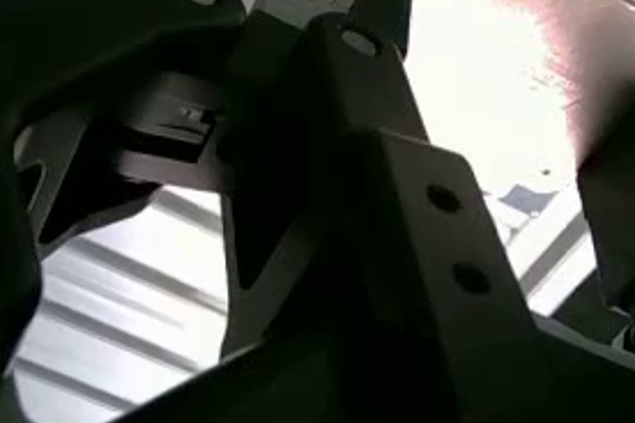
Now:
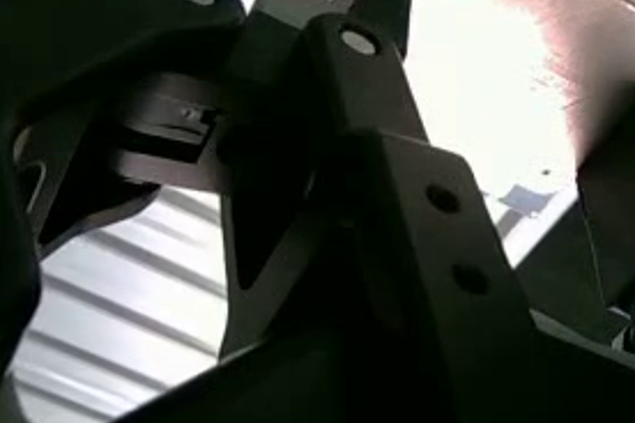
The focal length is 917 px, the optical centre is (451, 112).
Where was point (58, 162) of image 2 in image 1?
on the gripper
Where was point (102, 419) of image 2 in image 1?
out of view
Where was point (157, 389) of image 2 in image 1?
out of view
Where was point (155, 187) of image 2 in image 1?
on the gripper
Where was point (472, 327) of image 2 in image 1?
on the gripper
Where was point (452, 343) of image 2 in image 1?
on the gripper
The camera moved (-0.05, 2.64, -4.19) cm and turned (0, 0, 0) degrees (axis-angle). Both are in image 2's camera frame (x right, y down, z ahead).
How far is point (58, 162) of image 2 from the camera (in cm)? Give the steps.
Same point in image 1: it moves with the camera, so can't triangulate
Depth: about 9.2 cm
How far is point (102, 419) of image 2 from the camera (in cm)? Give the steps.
Same point in image 1: out of view, so can't triangulate
Depth: about 48.9 cm
